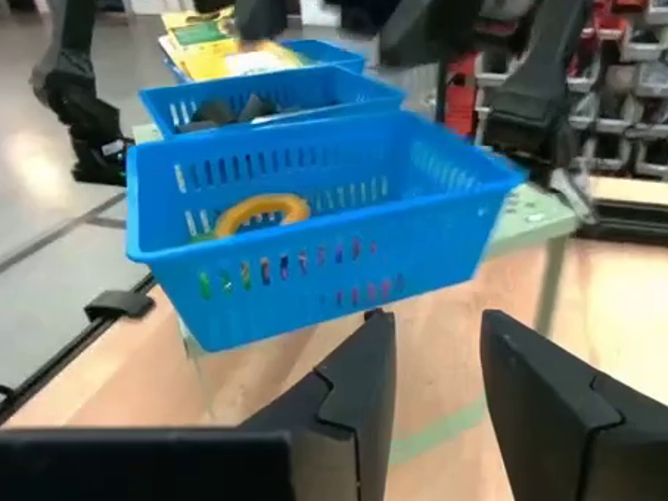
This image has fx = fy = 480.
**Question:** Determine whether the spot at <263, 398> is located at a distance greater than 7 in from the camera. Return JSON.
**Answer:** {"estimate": true}

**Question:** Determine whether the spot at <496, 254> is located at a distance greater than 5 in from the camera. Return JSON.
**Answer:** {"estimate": true}

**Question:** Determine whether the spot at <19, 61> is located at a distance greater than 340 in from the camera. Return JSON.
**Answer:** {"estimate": false}

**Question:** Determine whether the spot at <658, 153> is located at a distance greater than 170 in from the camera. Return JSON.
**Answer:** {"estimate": false}

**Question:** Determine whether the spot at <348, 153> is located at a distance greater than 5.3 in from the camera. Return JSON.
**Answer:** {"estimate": true}

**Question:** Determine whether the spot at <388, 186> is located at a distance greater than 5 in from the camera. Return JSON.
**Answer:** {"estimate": true}

